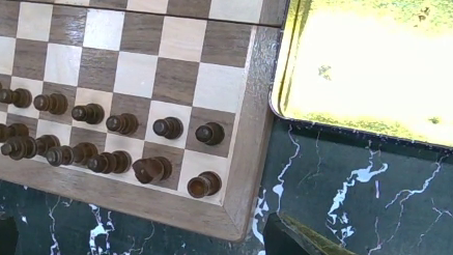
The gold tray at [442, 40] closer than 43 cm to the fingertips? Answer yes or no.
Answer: yes
